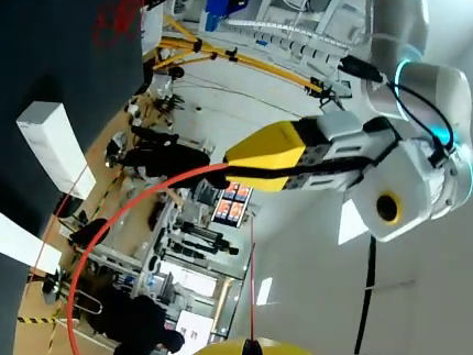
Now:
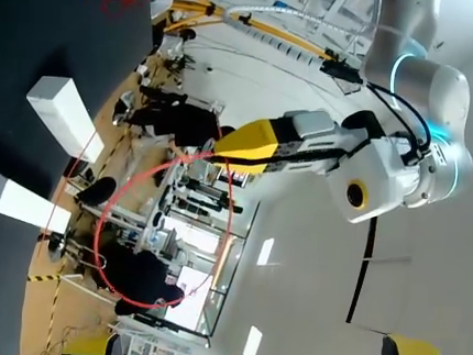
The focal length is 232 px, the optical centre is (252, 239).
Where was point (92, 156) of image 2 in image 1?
[84, 192]
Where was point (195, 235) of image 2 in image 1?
[192, 279]
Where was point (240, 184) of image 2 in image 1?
[235, 224]
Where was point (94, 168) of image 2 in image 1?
[87, 210]
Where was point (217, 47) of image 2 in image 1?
[205, 85]
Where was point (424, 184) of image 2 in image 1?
[447, 189]
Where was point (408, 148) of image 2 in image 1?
[431, 151]
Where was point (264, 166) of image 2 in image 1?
[285, 180]
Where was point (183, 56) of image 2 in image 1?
[172, 96]
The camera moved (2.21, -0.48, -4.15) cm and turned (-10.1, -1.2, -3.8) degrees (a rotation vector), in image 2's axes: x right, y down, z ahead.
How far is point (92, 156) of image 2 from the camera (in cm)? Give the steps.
Match in image 1: (84, 192)
Lens distortion: too large to triangulate
Depth ~ 48.9 cm
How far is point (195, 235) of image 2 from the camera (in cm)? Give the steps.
Match in image 1: (192, 279)
Lens distortion: small
Corrected for the turn = (192, 279) rotated by (10.1, 1.2, 3.8) degrees = (197, 234)
Disparity in x = 197 - 195 = 2 px, too small to triangulate
Depth ~ 616.2 cm
